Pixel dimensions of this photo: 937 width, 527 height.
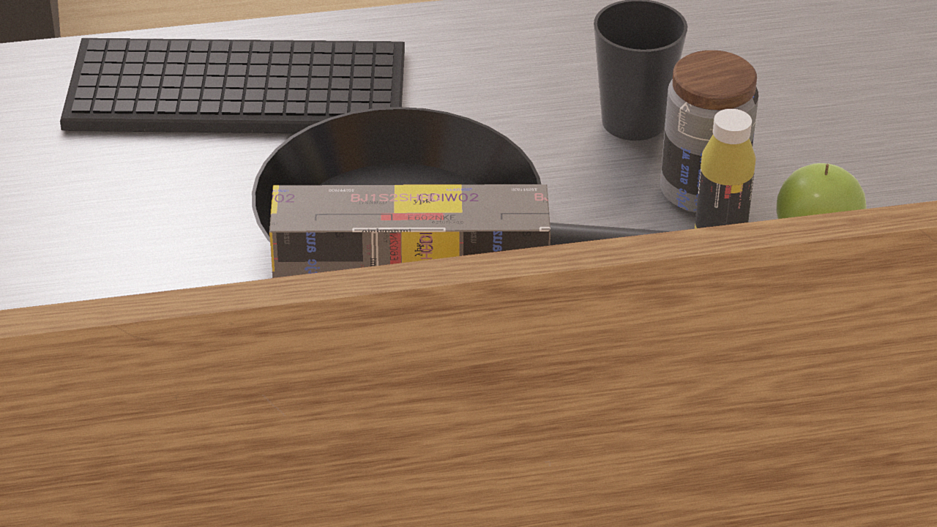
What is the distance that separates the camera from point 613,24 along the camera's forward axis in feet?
6.106

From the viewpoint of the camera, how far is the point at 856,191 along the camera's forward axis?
172.6 cm

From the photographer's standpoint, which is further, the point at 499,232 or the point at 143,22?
the point at 143,22

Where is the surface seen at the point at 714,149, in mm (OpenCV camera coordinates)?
(198, -92, 1700)

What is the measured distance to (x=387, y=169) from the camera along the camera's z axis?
1832mm

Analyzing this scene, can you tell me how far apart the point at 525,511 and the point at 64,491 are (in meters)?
0.242

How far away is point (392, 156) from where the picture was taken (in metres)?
1.837

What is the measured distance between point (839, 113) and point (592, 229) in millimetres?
336

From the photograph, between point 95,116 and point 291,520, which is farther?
point 95,116

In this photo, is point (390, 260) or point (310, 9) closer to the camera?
point (390, 260)

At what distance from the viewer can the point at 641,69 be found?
1811mm

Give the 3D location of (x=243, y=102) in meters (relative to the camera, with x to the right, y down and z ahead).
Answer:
(-0.201, -0.144, 1.889)

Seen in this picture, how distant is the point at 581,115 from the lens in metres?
1.902

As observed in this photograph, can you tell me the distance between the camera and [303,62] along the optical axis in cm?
193.1

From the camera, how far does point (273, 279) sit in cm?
100.8

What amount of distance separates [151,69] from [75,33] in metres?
1.809

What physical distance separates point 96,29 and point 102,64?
5.877 ft

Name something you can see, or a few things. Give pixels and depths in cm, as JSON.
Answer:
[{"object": "keyboard", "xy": [227, 83], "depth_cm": 190.5}, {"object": "bottle", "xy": [726, 172], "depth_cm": 169.9}]
